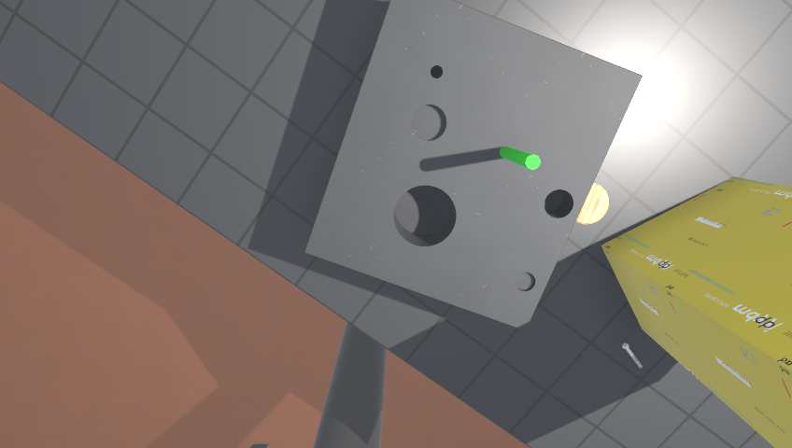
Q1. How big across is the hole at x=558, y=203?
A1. 2 centimetres.

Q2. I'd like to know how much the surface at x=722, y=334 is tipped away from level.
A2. 90°.

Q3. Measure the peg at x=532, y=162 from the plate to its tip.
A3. 7 centimetres.

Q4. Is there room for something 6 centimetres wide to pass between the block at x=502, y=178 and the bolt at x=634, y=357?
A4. Yes.

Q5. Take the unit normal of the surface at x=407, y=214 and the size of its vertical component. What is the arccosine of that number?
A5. 0°.

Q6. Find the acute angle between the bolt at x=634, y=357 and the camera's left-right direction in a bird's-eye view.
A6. 52°.

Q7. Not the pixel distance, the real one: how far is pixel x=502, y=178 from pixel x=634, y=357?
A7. 21 centimetres.

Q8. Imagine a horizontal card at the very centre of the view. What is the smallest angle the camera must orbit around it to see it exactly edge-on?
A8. 78°.

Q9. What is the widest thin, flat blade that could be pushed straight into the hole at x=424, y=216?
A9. 4 centimetres.

